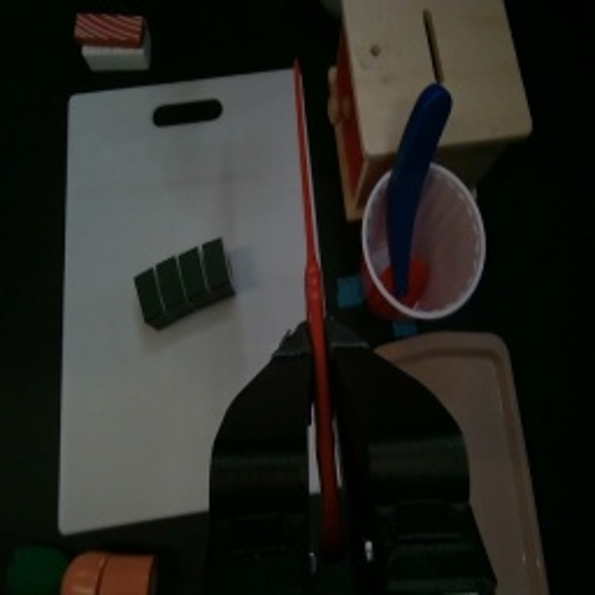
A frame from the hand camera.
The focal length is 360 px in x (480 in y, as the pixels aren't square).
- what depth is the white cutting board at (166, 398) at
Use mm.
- Close to 365 mm.
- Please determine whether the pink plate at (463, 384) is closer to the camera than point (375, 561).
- No.
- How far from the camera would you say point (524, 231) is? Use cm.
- It's roughly 42.5 cm from the lens.
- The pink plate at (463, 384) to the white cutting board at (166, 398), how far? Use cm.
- That's roughly 30.4 cm.
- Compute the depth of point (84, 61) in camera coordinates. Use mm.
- Roughly 469 mm from the viewpoint.
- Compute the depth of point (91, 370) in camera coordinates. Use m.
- Somewhere near 0.368 m.
